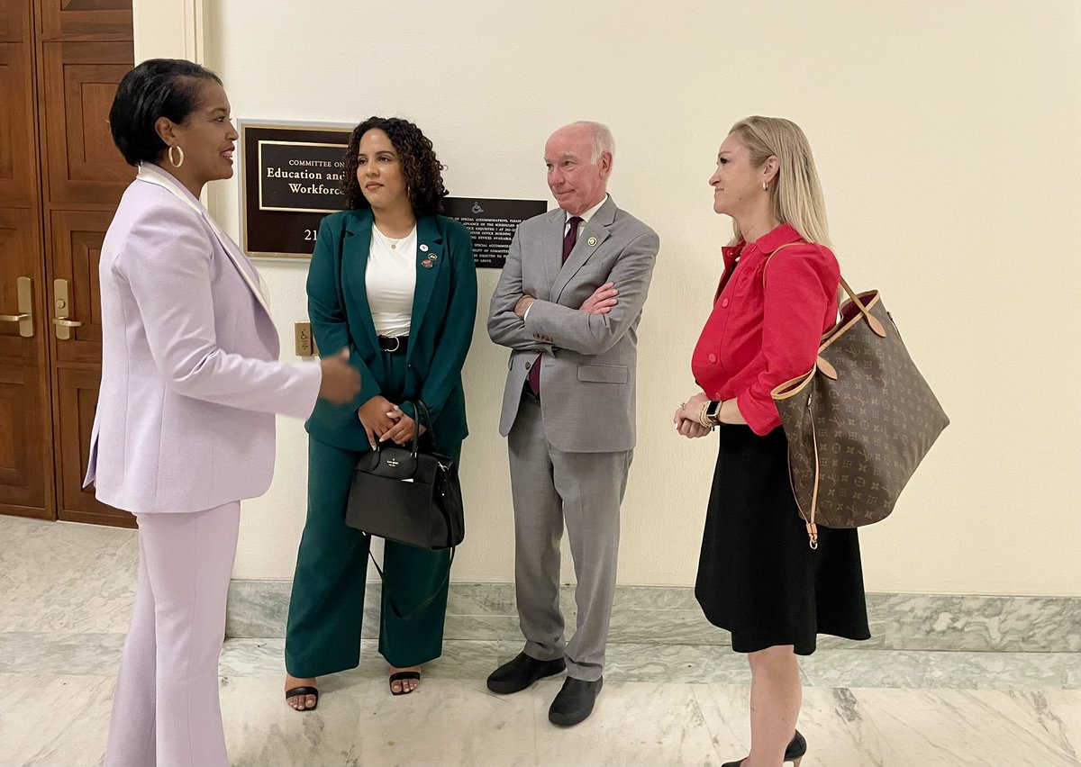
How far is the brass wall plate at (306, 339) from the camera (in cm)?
318.4
